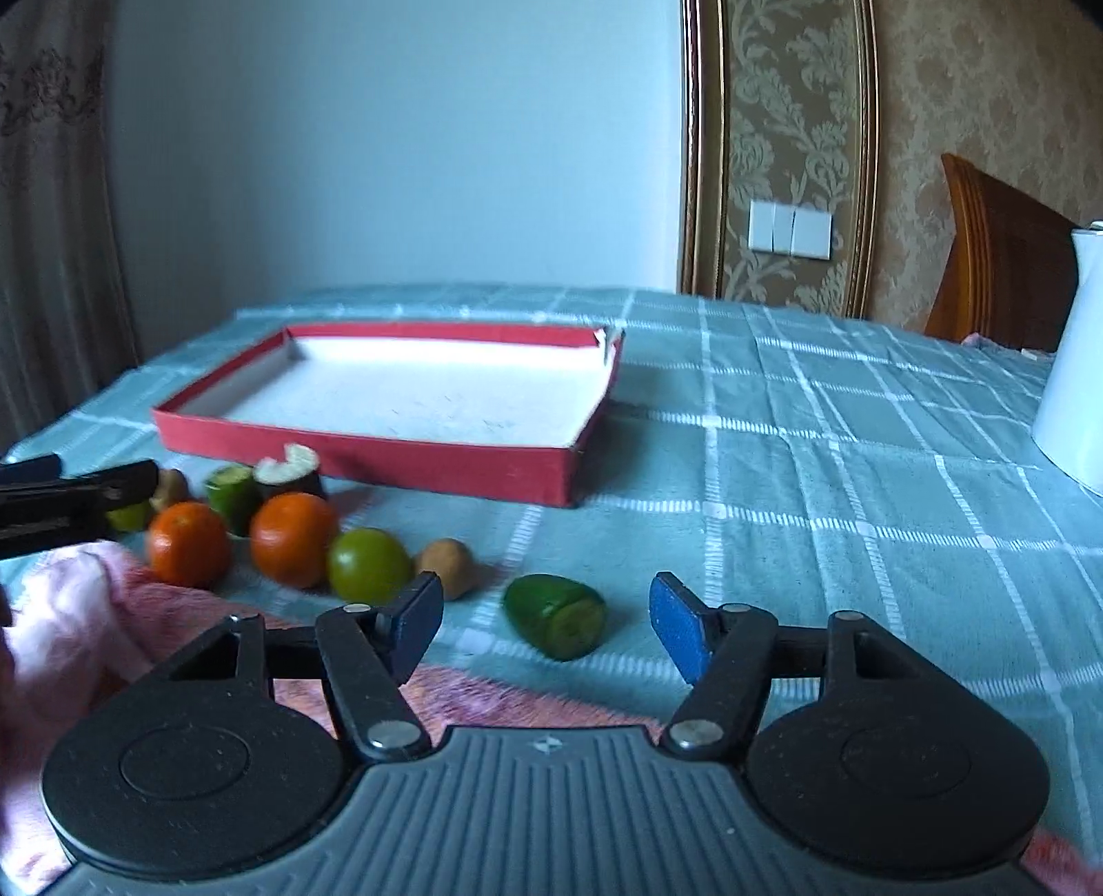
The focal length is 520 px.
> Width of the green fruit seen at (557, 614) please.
about 0.028 m
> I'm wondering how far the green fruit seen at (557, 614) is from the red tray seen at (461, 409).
about 0.219 m
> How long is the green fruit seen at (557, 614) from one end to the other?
about 0.040 m
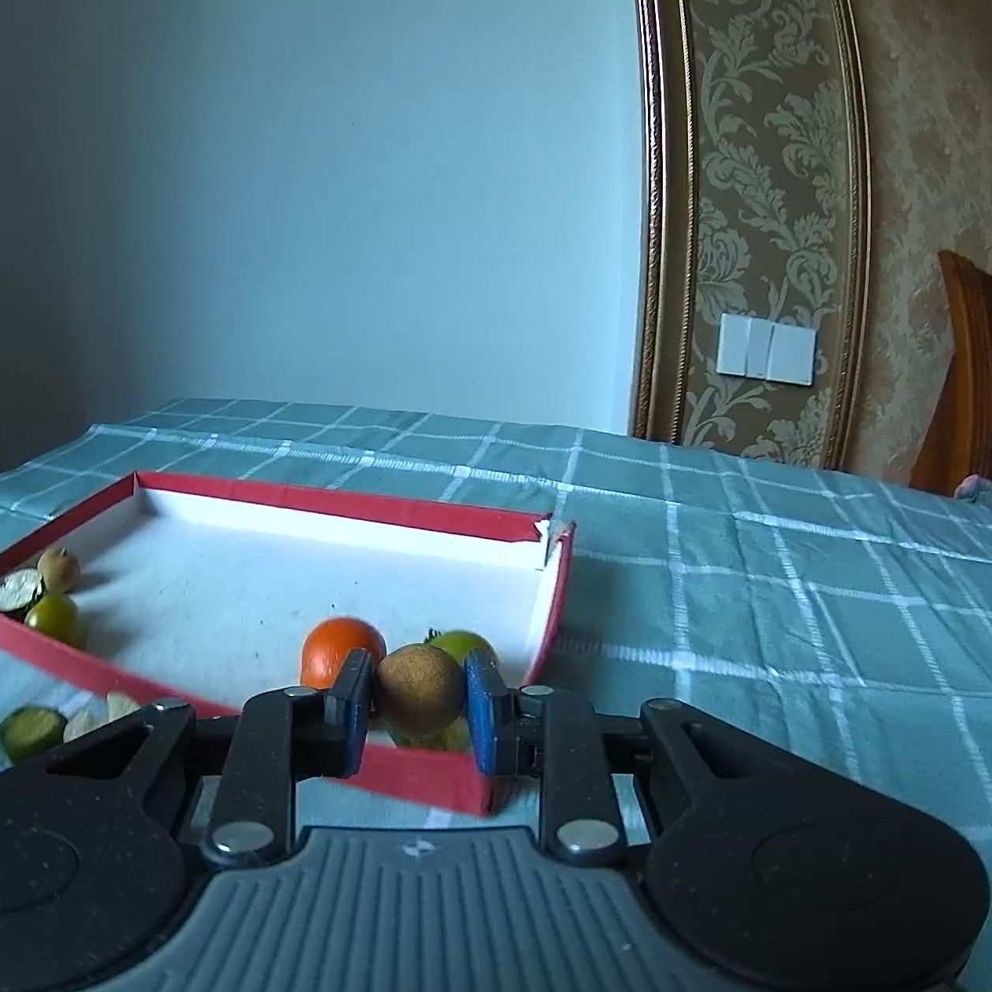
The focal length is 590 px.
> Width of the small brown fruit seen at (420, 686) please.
about 0.020 m
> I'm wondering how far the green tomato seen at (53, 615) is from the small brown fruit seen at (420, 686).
about 0.229 m
